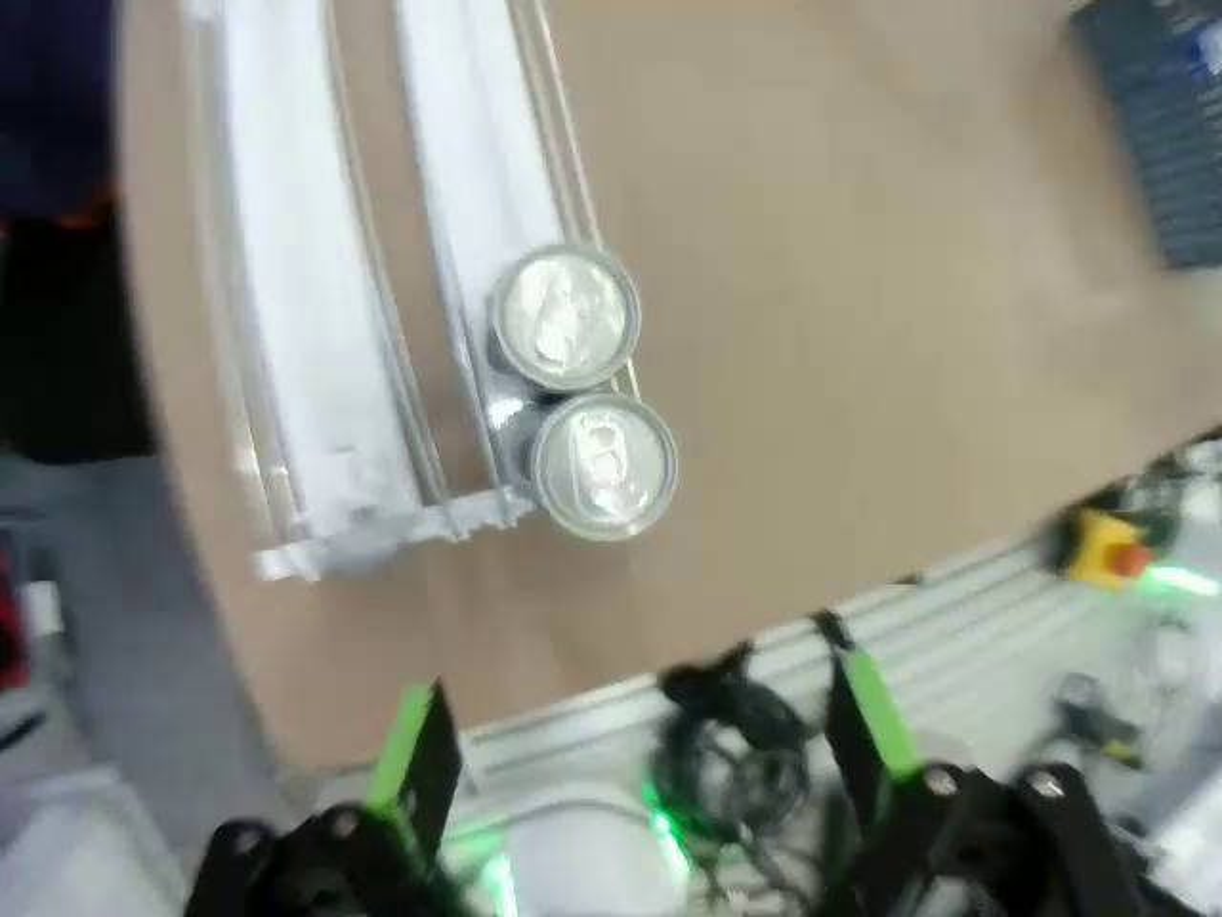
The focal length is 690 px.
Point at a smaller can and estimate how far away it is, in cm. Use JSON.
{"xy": [604, 457], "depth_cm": 25.7}
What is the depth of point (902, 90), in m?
0.43
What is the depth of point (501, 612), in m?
0.41
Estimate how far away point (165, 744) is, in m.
1.17
